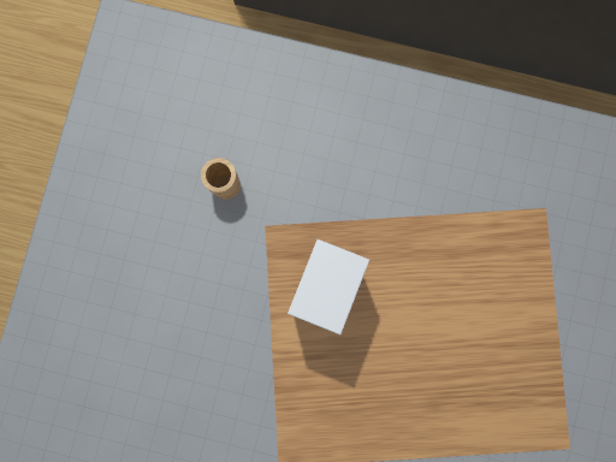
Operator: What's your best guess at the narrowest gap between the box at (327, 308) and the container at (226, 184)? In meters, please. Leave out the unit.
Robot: 0.09
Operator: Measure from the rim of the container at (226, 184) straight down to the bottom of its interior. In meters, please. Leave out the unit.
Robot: 0.05
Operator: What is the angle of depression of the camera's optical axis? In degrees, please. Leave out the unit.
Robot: 84
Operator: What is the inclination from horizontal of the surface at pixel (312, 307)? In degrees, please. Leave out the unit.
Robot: 0
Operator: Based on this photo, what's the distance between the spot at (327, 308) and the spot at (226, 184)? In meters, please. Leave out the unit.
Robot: 0.15
